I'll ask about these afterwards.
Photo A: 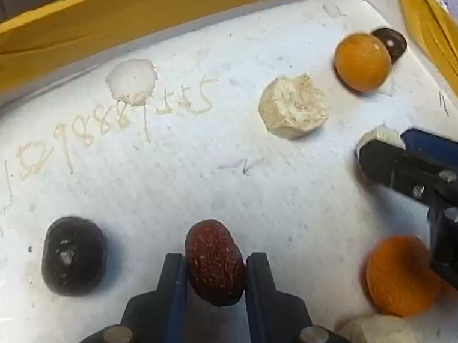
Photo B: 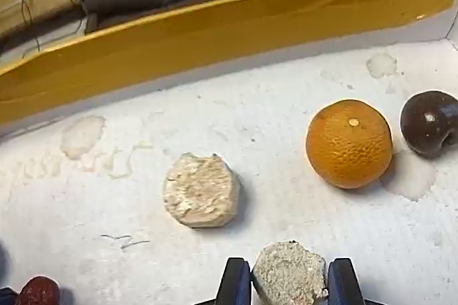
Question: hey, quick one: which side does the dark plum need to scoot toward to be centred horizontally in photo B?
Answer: left

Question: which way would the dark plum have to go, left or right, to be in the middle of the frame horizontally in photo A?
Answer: right

